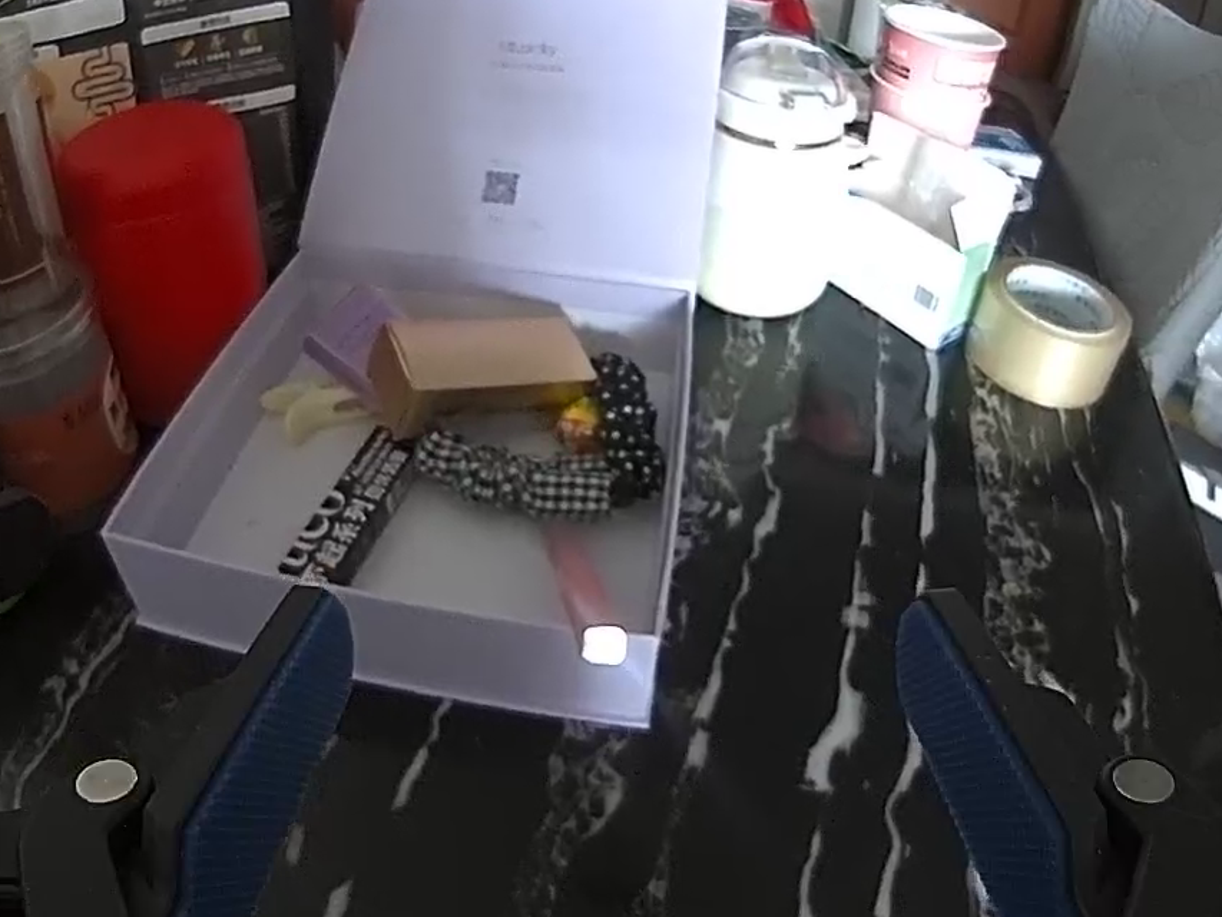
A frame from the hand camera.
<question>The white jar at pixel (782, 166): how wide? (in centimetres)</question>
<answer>8.2</answer>
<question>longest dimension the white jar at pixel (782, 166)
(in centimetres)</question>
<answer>17.1</answer>
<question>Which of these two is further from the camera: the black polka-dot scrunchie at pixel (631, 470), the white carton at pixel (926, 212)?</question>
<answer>white carton</answer>
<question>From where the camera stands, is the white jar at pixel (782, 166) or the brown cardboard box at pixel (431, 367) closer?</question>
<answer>brown cardboard box</answer>
